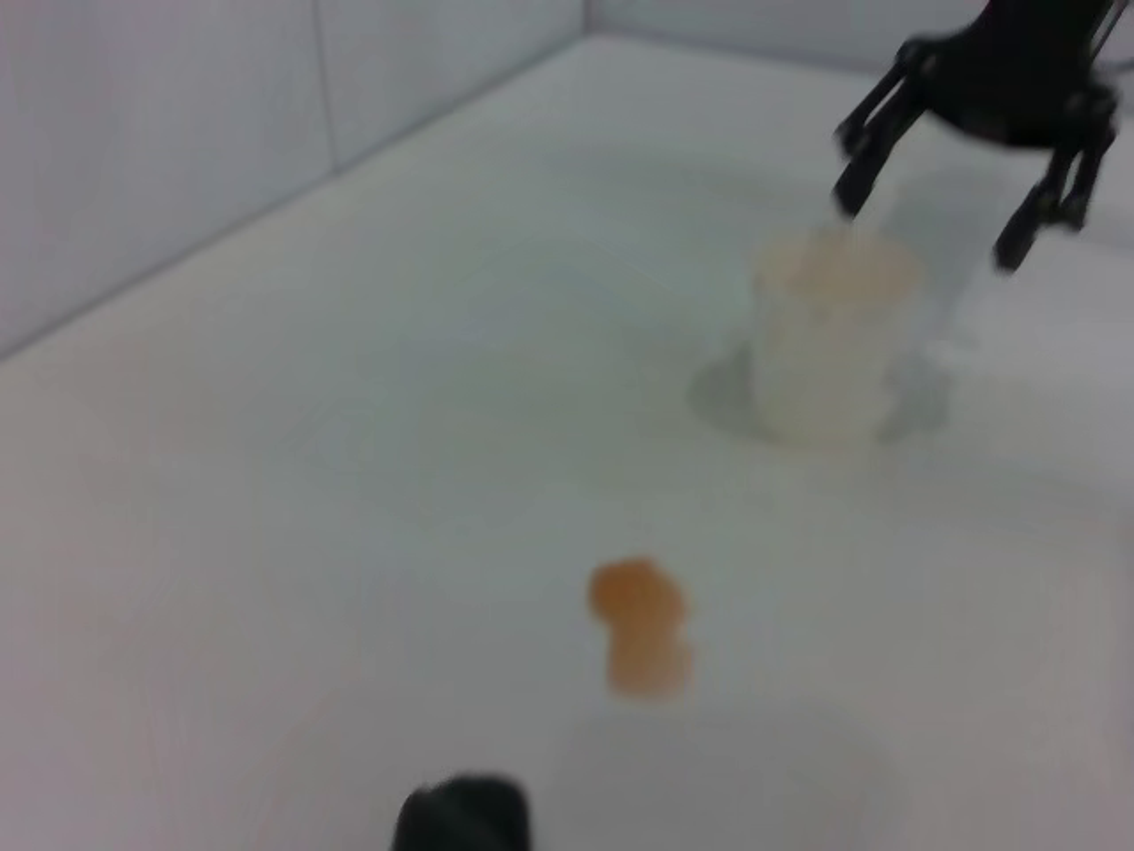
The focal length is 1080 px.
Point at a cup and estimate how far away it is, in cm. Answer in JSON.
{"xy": [831, 339], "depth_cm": 43.3}
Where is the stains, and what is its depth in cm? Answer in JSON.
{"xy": [638, 624], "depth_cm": 39.0}
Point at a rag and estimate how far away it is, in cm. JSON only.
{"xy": [466, 816], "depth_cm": 29.1}
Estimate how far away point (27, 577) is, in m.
0.404
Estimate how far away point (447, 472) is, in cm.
46.0
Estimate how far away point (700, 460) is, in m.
0.470
